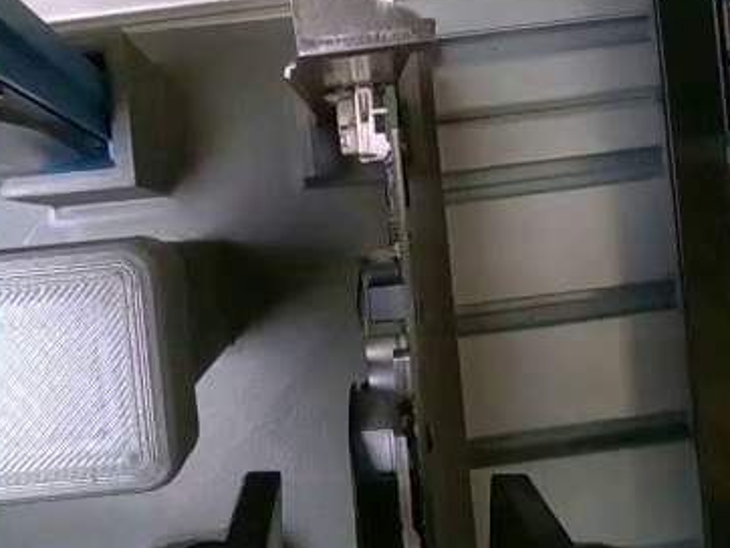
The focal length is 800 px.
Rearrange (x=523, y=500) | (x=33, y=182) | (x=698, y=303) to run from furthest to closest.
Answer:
(x=698, y=303)
(x=33, y=182)
(x=523, y=500)

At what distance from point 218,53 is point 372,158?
0.10 meters

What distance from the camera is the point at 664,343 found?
0.781ft

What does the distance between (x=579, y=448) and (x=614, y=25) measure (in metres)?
0.12

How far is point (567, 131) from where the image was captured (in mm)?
235

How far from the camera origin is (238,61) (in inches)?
8.86

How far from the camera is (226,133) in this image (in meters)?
0.23

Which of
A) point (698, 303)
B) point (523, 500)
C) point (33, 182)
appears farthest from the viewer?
point (698, 303)

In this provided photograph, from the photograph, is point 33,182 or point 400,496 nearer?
point 400,496

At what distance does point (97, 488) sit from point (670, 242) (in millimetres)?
195

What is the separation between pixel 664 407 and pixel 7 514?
0.19 meters

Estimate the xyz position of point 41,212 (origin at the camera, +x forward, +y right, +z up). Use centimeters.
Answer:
(22.2, -9.3, 1.8)

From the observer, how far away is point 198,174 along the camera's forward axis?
225 millimetres

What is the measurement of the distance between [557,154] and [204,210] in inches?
4.10

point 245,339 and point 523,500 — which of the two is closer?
point 523,500

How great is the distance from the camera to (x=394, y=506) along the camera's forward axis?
0.15m

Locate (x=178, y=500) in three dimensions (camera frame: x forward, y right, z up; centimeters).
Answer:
(22.7, -5.4, -6.5)

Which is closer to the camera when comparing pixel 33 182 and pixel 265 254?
pixel 33 182

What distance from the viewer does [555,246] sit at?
0.24 m

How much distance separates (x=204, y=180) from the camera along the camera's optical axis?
0.23m

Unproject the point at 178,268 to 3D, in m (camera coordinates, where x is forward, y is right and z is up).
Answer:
(0.096, -0.023, 0.001)

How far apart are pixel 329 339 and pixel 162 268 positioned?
5.56 inches

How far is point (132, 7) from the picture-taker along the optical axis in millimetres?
228
